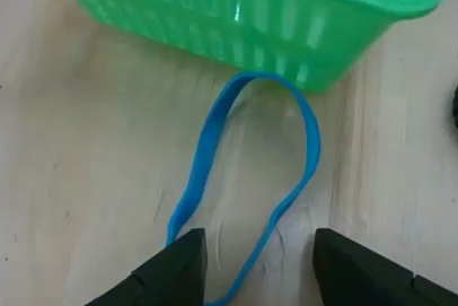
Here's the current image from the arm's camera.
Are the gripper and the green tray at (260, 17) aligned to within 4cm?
No

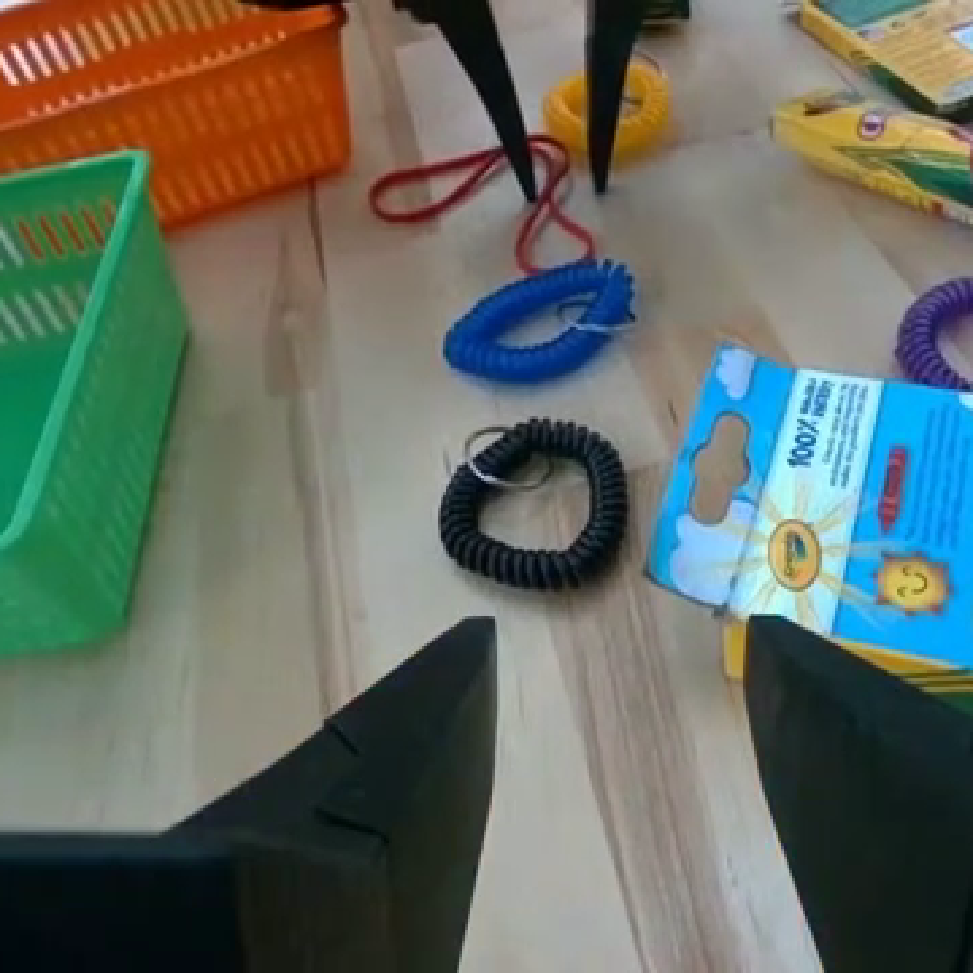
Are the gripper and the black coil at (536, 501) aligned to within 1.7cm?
No

